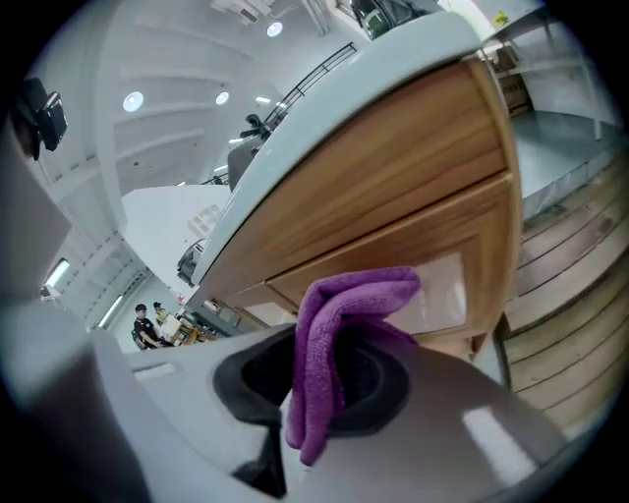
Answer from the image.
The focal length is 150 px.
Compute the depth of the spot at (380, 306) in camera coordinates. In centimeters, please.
approximately 9 centimeters
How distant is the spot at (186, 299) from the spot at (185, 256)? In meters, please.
approximately 1.93 meters
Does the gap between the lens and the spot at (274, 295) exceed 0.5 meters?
no
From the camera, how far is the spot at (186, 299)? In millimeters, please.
approximately 772 millimeters
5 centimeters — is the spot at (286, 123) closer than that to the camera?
no
